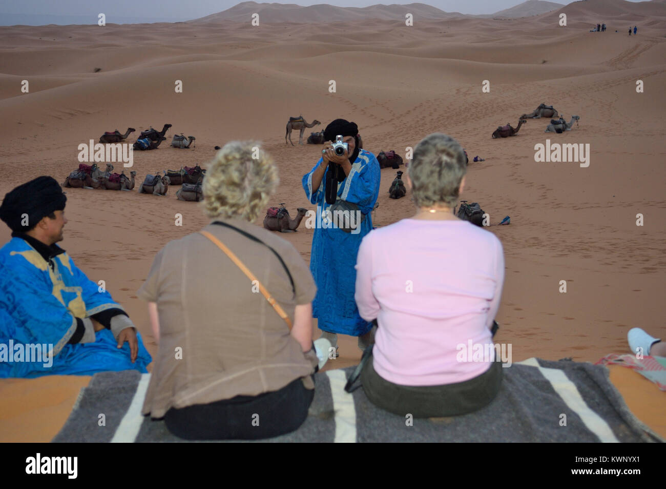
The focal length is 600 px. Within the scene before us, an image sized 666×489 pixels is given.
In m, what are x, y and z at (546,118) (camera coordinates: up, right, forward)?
(4.41, 7.48, 20.94)

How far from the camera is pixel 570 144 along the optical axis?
1563 centimetres

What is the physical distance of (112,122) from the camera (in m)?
23.6

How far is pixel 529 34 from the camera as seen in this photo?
61.9 metres

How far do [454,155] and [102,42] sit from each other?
236ft

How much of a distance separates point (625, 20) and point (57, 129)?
251ft

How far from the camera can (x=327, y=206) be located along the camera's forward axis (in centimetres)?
500

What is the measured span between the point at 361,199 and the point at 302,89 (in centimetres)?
2312

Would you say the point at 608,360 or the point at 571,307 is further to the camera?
the point at 571,307

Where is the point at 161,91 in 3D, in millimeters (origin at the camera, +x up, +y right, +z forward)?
(6682, -7501, 26188)

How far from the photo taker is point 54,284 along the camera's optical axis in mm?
3893

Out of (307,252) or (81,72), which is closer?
(307,252)

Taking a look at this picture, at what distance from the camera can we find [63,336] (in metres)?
3.77

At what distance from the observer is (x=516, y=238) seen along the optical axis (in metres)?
9.83

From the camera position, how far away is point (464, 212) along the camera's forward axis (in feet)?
34.7

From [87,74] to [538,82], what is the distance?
27396mm

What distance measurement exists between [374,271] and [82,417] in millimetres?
1703

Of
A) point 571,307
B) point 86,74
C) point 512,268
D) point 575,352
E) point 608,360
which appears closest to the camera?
point 608,360

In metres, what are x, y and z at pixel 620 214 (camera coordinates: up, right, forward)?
(0.52, 5.06, 10.52)

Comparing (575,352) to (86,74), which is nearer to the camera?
(575,352)

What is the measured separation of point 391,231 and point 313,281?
42 centimetres

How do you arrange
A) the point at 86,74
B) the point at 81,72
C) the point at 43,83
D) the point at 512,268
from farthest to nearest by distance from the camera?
the point at 81,72
the point at 86,74
the point at 43,83
the point at 512,268

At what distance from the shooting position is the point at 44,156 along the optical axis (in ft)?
62.3
